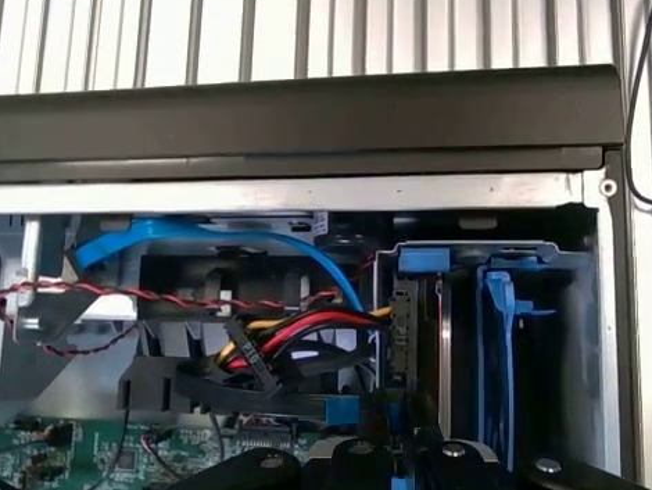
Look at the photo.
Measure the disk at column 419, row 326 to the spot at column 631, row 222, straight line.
20.5 cm
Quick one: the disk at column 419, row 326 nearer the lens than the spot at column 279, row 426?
Yes
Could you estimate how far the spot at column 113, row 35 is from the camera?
41.8 cm
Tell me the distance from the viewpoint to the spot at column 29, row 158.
19.8 cm
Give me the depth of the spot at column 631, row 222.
31.4 cm
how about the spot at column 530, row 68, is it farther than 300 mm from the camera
No
